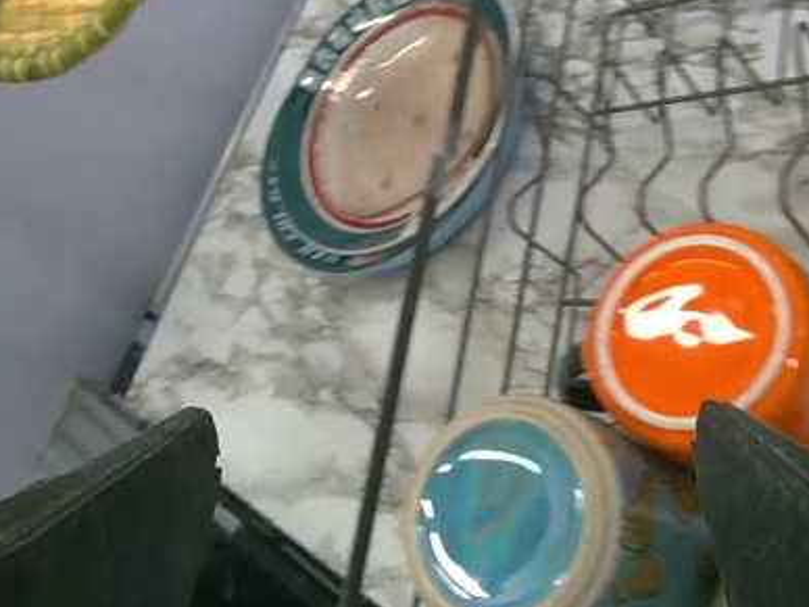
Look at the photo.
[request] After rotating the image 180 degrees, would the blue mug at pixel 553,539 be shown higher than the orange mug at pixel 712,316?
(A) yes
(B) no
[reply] A
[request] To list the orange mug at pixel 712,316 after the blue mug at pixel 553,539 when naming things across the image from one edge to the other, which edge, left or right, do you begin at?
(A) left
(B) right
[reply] A
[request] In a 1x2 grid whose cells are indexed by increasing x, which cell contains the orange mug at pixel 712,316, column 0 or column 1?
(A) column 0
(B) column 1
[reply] B
